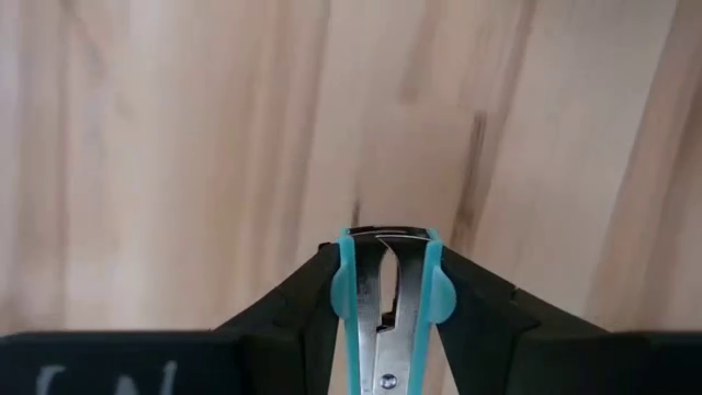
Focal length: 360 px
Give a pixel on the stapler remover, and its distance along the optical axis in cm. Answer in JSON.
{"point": [383, 328], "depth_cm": 9.9}
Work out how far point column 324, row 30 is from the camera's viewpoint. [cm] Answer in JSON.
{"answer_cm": 13.4}
